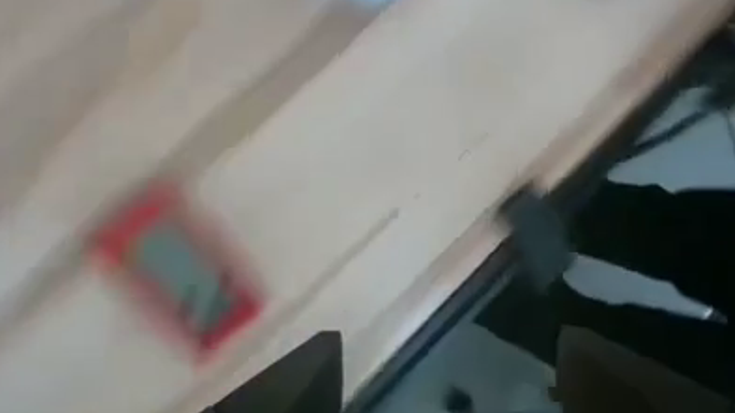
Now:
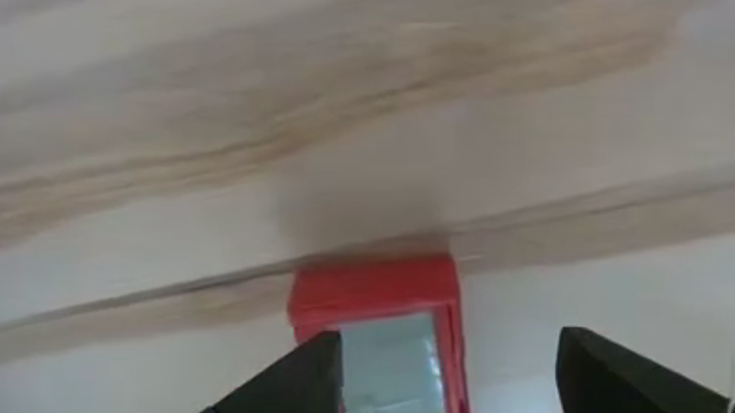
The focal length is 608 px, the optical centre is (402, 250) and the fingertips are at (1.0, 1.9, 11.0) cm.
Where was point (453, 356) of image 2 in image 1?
[201, 240]
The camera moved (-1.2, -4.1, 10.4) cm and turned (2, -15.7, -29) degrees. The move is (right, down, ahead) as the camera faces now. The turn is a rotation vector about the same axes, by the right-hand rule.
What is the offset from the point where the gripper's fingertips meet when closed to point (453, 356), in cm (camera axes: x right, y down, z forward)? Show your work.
Match in image 1: (201, 240)
Lens distortion: small
Without the rotation = (201, 240) rotated by (-2, 15.7, 29) degrees = (391, 209)
Parallax in y = 209 - 356 = -147 px
Pixels from centre = 209 - 250 = -41 px
Depth = (focal length · move down - pixels from centre · move ahead) / parallax = (608 · (-4.1) - (-41) · 10.4) / (-147) = (-2492.8 - (-426.4)) / (-147) = -2066.4 / (-147) = 14.1 cm
Right of the camera = (x - centre x) · depth / focal length = (453 - 402) · 14.1 / 608 = 1.2 cm
Down from the camera = (y - centre y) · depth / focal length = (356 - 250) · 14.1 / 608 = 2.5 cm
From the fingertips = (right, down, depth) - fingertips = (1.2, 2.5, 14.1) - (1.0, 1.9, 11.0) = (0.2, 0.6, 3.1) cm
Between the fingers? no
